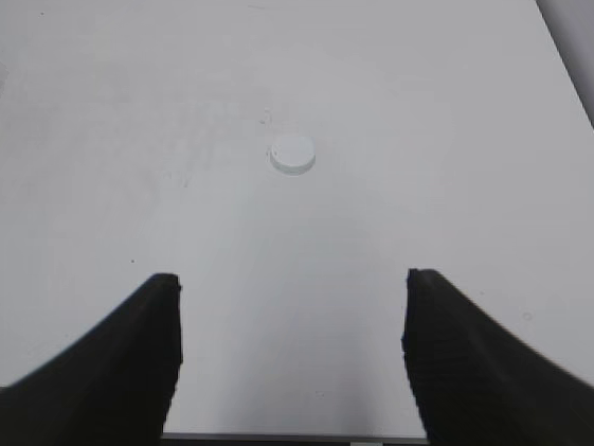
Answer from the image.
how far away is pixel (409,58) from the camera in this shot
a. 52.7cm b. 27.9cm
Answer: a. 52.7cm
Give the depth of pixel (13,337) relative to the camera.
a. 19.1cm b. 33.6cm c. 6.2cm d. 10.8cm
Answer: b. 33.6cm
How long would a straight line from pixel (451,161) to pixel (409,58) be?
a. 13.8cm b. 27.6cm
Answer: a. 13.8cm
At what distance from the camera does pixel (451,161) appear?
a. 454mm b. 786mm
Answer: a. 454mm
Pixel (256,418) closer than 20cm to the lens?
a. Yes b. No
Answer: b. No
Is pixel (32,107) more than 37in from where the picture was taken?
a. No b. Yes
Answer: a. No
